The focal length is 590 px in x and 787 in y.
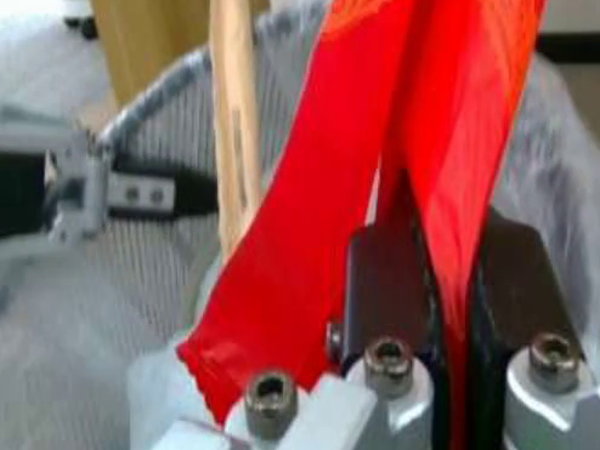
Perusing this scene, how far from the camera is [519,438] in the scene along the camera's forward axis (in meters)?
0.084

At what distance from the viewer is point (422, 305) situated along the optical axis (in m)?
0.098

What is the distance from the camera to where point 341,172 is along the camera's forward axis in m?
0.128

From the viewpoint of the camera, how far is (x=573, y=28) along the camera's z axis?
1102 mm

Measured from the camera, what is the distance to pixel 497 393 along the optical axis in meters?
0.091

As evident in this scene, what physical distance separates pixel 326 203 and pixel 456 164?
3.5 centimetres

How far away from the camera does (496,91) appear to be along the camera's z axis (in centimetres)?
10.5

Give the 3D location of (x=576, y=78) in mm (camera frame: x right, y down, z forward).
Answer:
(500, -200, 1005)

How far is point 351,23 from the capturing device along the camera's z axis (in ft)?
0.408

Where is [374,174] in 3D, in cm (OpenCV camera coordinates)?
(1.6, -0.8, 12.4)

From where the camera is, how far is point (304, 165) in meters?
0.134

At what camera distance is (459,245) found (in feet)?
0.346

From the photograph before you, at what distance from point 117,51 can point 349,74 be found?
712 mm

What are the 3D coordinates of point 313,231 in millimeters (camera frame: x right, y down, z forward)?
(4, 1, 136)
